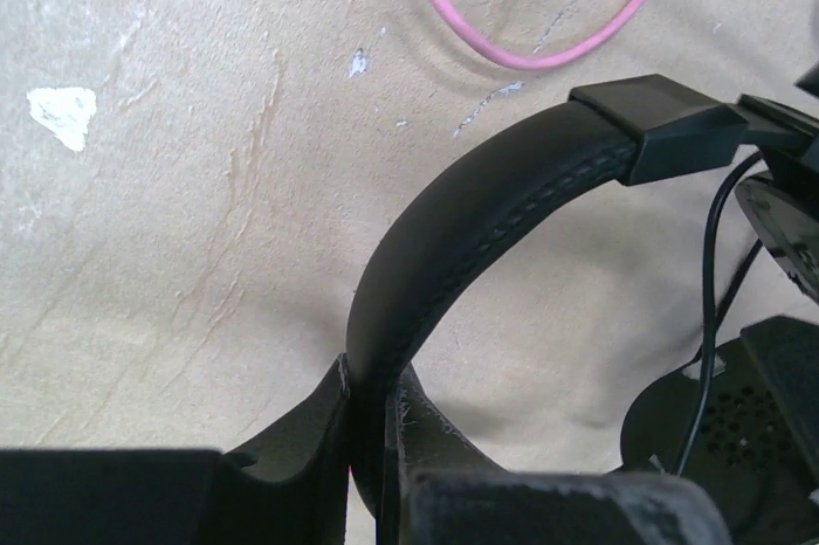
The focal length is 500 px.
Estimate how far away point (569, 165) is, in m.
0.092
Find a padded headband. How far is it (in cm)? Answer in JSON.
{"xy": [562, 151], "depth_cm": 9.4}
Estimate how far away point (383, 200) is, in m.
0.175
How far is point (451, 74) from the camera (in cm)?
16.7
